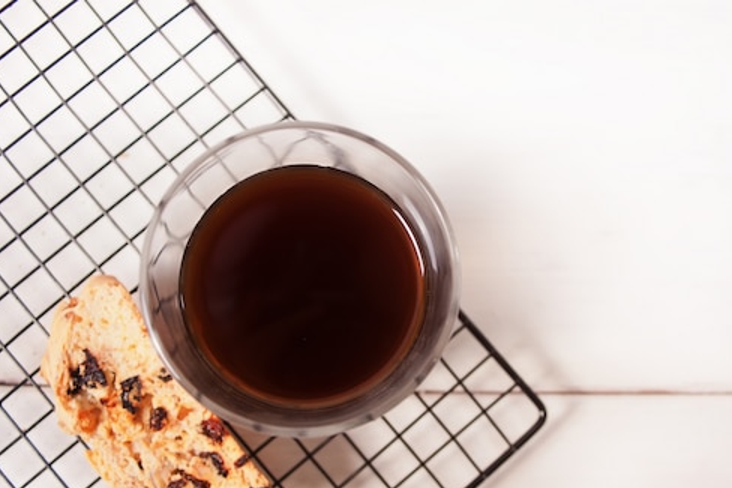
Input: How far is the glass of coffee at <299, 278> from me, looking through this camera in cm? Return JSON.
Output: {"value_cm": 41.0}
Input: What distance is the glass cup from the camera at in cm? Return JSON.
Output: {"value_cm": 40.8}
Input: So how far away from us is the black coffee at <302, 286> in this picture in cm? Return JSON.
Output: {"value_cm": 41.0}
